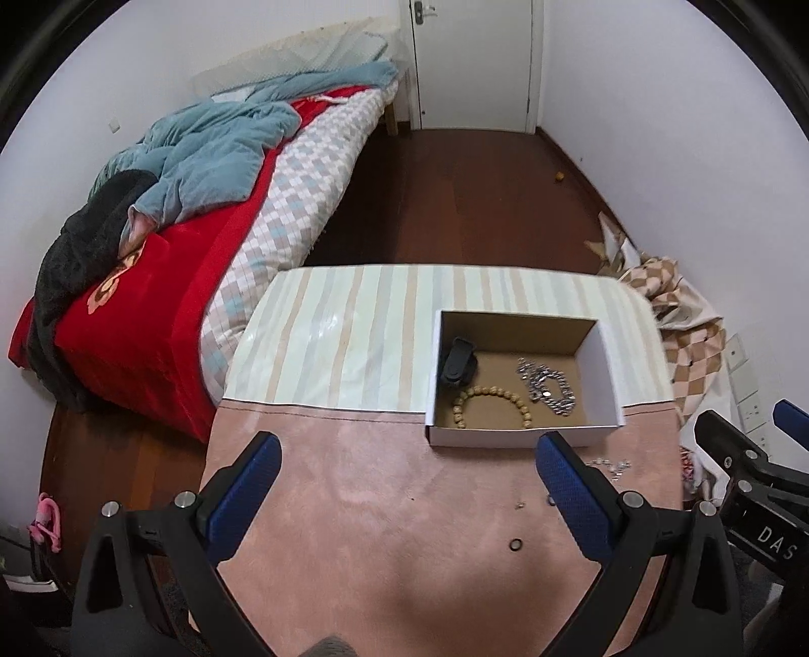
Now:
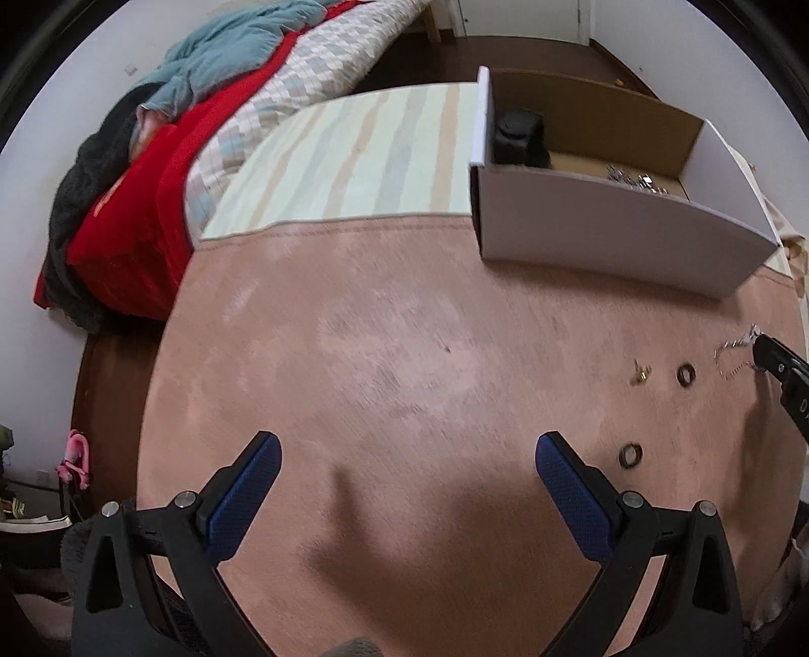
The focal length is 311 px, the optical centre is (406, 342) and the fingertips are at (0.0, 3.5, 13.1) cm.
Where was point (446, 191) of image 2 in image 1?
[408, 394]
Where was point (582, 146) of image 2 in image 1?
[502, 346]
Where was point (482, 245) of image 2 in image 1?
[430, 441]
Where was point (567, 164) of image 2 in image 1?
[490, 363]
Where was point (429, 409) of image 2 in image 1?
[403, 529]
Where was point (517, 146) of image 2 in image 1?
[454, 385]
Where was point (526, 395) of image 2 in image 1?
[455, 520]
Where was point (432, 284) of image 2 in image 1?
[401, 461]
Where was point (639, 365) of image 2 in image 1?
[519, 499]
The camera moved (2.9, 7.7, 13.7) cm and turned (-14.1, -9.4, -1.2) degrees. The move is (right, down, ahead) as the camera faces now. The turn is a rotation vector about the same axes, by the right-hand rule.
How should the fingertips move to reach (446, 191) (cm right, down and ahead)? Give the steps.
Same point in image 1: (408, 394)
Lens distortion: too large to triangulate
Depth by eye ≈ 19.5 cm
Right of the camera ≈ 2.7 cm
Down from the camera ≈ -10.5 cm
From the fingertips = (right, down, depth) - fingertips = (2.7, -10.5, 19.5) - (0.0, 3.5, 13.1) = (2.7, -14.0, 6.4) cm
Between the fingers? no
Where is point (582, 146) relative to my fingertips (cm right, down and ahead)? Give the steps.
Same point in image 1: (502, 346)
Lens distortion: too large to triangulate
Depth by eye ≈ 17.4 cm
Right of the camera ≈ 13.5 cm
Down from the camera ≈ -15.0 cm
From the fingertips = (right, down, depth) - fingertips = (13.5, -15.0, 17.4) - (0.0, 3.5, 13.1) = (13.5, -18.5, 4.3) cm
Between the fingers? no
